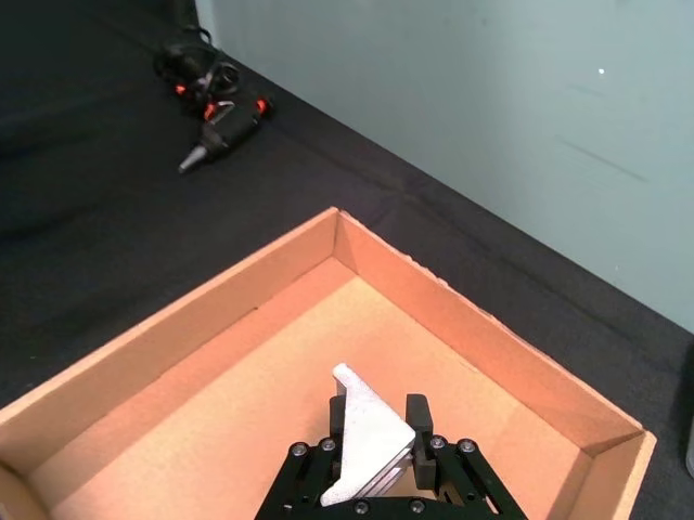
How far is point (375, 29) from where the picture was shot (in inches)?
25.02

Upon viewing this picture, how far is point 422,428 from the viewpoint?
0.142 m

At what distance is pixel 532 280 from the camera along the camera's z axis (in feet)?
0.985

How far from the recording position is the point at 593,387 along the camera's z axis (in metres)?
0.251

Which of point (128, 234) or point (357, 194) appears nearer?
point (128, 234)

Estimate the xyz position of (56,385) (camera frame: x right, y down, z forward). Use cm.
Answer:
(-11.7, 5.0, 17.0)

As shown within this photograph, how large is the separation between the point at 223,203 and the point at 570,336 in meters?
0.253

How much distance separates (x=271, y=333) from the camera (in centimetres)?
24.4

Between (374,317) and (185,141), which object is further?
(185,141)

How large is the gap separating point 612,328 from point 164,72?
1.317 ft

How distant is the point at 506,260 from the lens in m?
0.309

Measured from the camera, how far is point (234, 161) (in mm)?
343

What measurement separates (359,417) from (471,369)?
125 millimetres

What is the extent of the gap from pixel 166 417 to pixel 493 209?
57.1 centimetres

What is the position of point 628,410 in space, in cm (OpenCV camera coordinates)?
(16.2, 8.6, 24.4)

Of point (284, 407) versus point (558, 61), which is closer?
point (284, 407)

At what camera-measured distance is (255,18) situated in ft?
2.618

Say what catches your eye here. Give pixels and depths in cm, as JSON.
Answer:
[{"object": "box", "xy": [217, 315], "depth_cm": 22.8}, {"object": "silver angle iron", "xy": [367, 426], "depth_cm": 13.9}]
